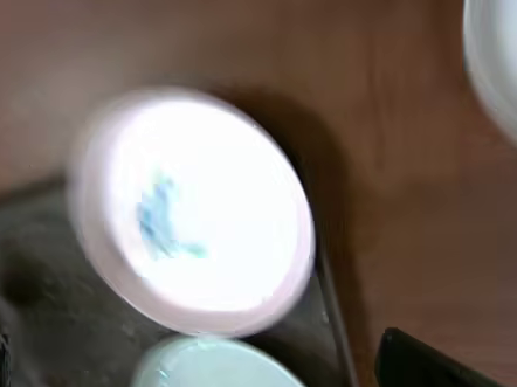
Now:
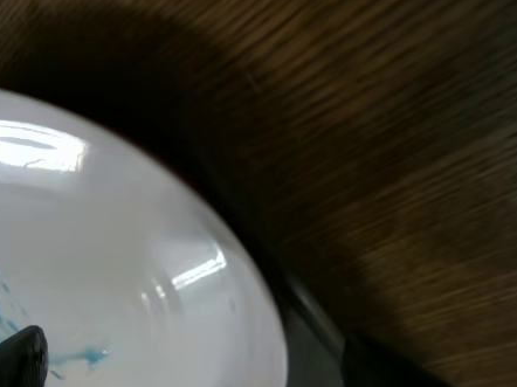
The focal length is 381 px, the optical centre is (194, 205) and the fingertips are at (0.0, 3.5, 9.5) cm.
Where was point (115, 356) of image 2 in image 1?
[205, 255]
